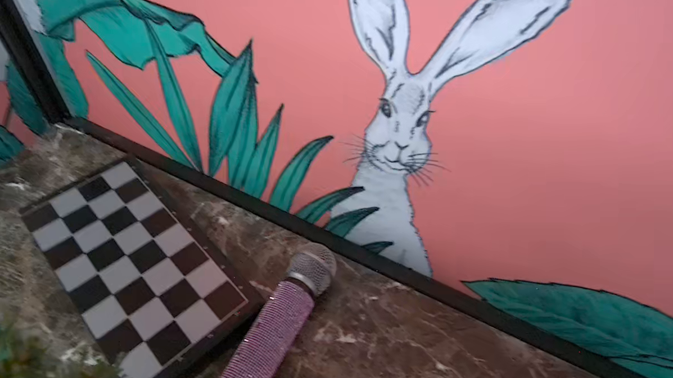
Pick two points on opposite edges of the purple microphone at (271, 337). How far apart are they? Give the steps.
Real size ≈ 3.9 cm
Opposite edges: (252, 325), (288, 348)
Size in pixels = √((288 - 252)² + (348 - 325)²) = 43 px
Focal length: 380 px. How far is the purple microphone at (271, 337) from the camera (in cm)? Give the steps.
Distance from the camera = focal length · real size / size in pixels = 380 · 3.9 / 43 = 34.5 cm
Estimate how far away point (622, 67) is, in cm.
25.0
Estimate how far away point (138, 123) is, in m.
0.55
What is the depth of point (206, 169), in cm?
54.3
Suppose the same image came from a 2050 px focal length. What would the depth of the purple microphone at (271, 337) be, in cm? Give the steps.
Distance from the camera = focal length · real size / size in pixels = 2050 · 3.9 / 43 = 185.9 cm
